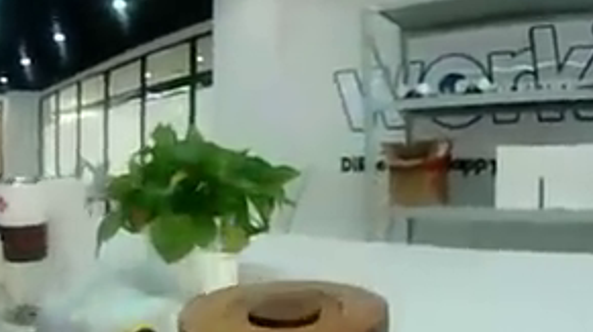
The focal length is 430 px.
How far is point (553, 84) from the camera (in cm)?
212.5
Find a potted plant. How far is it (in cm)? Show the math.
Pixel: (196, 194)
Edge pixels: (127, 168), (252, 237)
Span in the image = sqrt((252 - 127)^2 + (237 - 168)^2) = 143 px
True span ≈ 26.5 cm
Distance = focal length * true span / span in the image = 430 * 26.5 / 143 = 79.7 cm
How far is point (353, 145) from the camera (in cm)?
306.2
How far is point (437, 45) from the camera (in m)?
2.580
